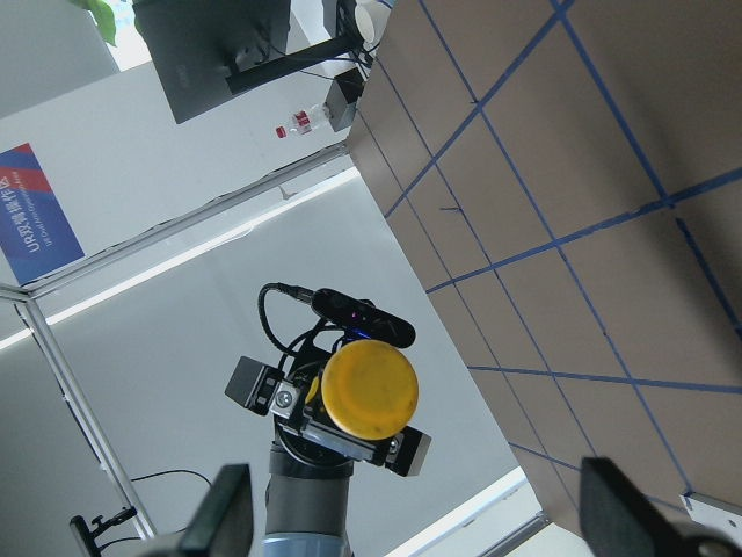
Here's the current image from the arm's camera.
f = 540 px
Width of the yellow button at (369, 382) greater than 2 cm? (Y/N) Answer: Y.
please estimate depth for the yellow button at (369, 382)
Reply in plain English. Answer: Around 21.4 cm.
